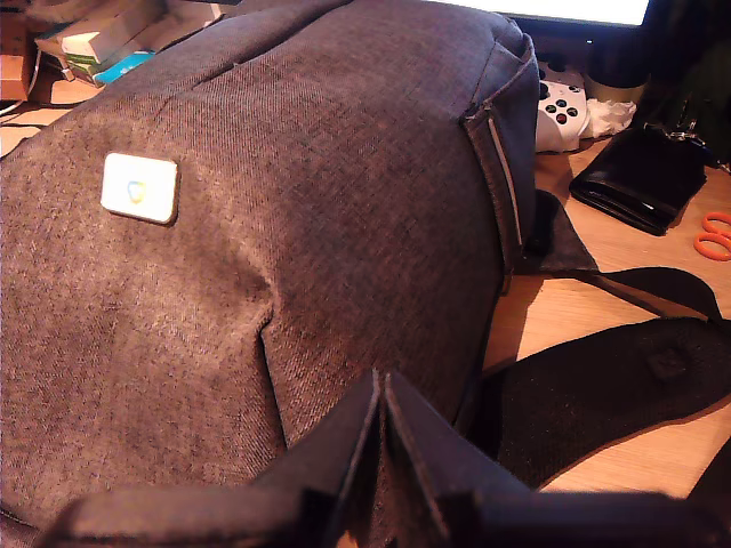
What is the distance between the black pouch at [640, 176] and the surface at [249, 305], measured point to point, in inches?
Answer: 16.2 in
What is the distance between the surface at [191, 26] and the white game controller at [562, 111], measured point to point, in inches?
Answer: 20.4 in
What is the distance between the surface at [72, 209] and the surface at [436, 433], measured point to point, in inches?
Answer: 8.5 in
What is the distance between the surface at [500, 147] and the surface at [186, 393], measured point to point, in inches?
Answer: 9.2 in
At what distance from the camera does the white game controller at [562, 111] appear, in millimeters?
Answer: 525 mm
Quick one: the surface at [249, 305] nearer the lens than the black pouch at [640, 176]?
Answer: yes
